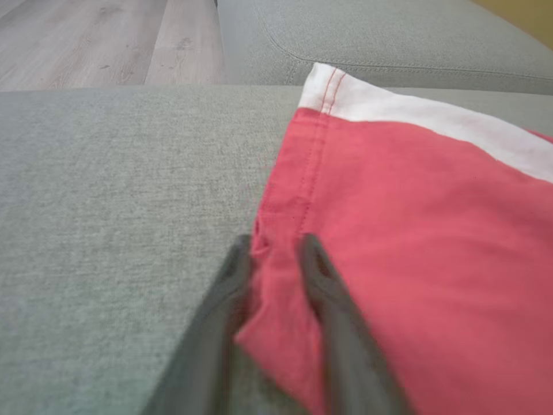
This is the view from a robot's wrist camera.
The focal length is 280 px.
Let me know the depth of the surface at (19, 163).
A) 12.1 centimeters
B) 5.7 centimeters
A
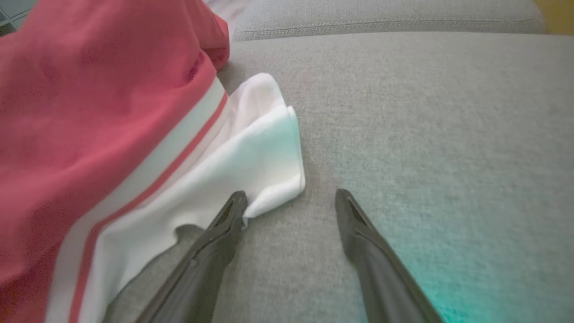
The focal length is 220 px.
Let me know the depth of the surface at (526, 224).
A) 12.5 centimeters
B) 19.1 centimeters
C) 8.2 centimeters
C
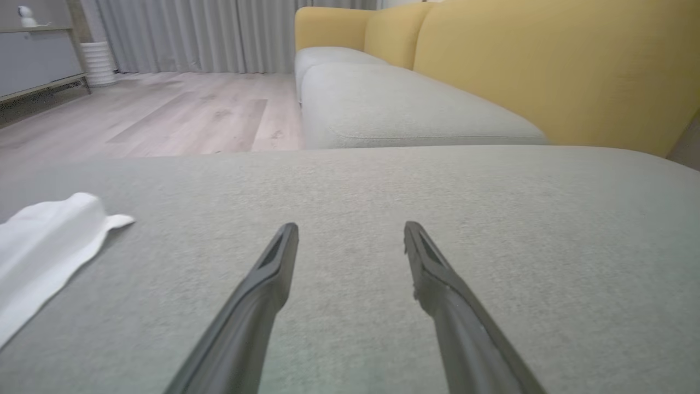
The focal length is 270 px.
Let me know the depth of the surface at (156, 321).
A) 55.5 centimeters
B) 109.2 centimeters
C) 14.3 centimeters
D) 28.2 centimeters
C
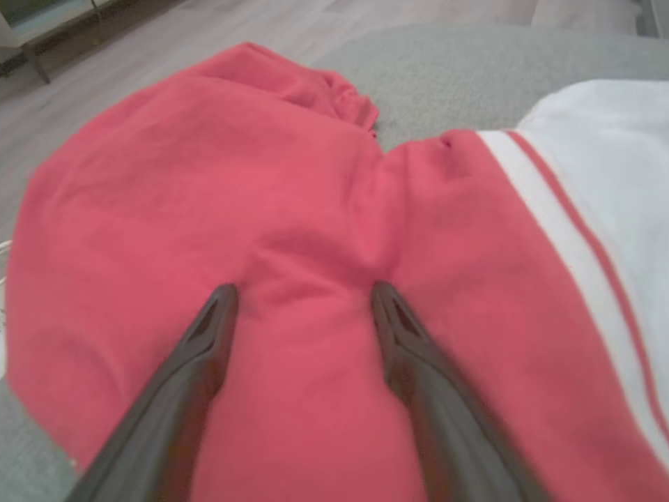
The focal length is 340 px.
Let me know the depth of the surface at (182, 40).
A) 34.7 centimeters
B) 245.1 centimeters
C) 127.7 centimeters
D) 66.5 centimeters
C
